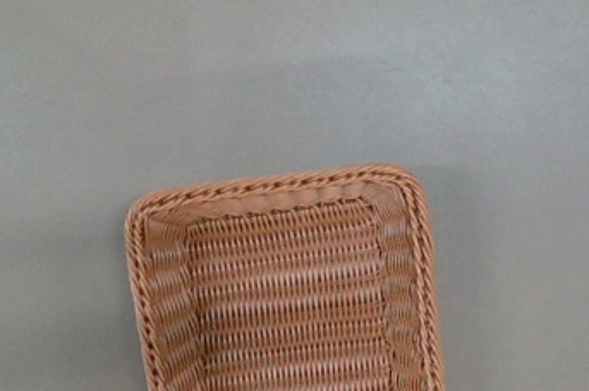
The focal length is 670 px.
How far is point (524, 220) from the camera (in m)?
0.590
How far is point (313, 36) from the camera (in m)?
0.572
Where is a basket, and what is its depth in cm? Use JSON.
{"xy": [284, 288], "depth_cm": 59.0}
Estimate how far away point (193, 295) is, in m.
0.589
